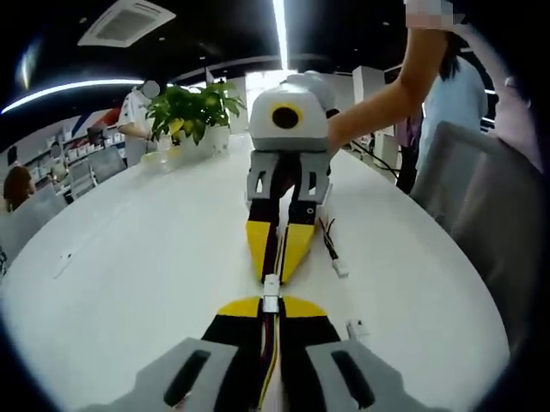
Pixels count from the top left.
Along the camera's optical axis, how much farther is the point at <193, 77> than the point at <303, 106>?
407.9 centimeters.
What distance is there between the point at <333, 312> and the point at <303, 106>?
16.5 centimeters.
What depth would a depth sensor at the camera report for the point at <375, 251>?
16.1 centimeters.
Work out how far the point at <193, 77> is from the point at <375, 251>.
655.5 centimeters.
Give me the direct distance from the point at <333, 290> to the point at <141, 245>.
22.7 centimeters.
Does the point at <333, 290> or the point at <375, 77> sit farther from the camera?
The point at <375, 77>.
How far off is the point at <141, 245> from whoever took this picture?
18.8 centimeters.
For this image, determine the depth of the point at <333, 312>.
11.2 centimeters.
